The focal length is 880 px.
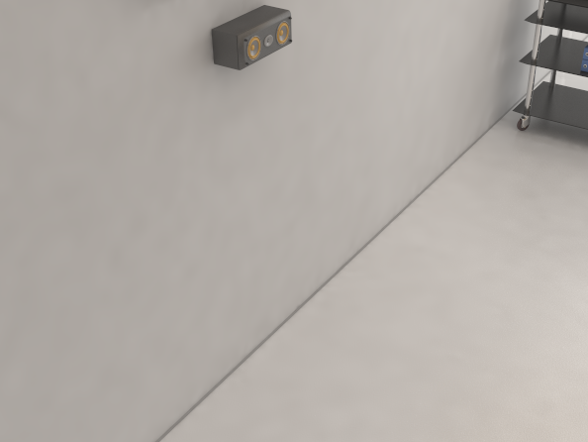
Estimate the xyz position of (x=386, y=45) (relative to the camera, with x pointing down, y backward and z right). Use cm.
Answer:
(-79, -400, 42)

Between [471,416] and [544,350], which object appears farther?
[544,350]

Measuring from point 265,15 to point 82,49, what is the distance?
30.3 inches

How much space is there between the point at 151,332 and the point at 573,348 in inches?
71.2

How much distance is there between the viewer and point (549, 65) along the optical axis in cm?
523

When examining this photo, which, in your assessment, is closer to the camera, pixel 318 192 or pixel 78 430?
pixel 78 430

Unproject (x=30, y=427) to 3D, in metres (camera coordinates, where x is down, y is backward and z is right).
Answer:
(0.62, -2.69, -0.79)

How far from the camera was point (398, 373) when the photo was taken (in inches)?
141

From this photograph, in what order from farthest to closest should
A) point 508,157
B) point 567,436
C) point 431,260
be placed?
1. point 508,157
2. point 431,260
3. point 567,436

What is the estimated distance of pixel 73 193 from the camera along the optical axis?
2582 millimetres

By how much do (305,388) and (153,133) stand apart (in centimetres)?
128

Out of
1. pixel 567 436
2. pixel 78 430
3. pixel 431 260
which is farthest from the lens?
pixel 431 260

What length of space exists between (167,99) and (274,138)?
68 cm

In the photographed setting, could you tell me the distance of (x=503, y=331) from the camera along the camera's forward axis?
12.5ft

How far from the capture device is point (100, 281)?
110 inches

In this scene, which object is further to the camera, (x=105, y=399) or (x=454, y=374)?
(x=454, y=374)

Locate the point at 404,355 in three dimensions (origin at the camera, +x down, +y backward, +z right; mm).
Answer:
(569, -3677, 468)

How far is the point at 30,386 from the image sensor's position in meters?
2.64

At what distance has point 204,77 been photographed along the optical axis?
2947 mm

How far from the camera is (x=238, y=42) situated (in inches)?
113

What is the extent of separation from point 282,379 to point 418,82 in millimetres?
1720

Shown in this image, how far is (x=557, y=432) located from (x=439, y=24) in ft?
7.10

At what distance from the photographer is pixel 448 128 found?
16.3 ft
